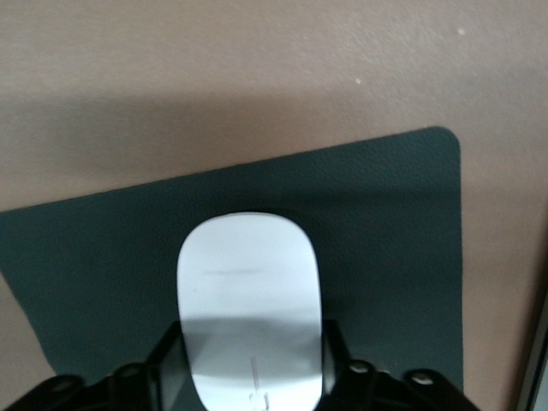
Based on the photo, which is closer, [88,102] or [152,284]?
[88,102]

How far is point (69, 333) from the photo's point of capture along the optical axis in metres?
0.165

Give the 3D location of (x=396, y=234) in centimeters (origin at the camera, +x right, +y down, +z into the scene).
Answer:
(5.2, 1.1, 14.5)

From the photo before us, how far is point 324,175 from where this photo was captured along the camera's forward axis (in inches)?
5.37

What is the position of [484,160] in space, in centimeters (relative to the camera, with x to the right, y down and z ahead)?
(8.5, -2.0, 13.5)

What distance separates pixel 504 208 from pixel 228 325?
12.9 centimetres

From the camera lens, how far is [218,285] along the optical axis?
5.32 inches

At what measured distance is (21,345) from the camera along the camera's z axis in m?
0.168

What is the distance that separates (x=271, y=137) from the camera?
13.1cm

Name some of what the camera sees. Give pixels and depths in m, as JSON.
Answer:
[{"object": "white mouse", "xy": [248, 299], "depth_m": 0.136}]

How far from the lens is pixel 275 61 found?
4.78 inches

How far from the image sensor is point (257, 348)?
14.1 cm

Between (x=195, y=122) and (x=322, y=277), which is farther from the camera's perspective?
(x=322, y=277)

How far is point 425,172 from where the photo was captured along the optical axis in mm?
136

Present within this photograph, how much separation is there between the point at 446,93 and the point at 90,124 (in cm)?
13.8

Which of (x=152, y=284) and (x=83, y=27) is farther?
(x=152, y=284)

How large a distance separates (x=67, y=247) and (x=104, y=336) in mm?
50

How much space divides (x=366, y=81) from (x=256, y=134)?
0.152ft
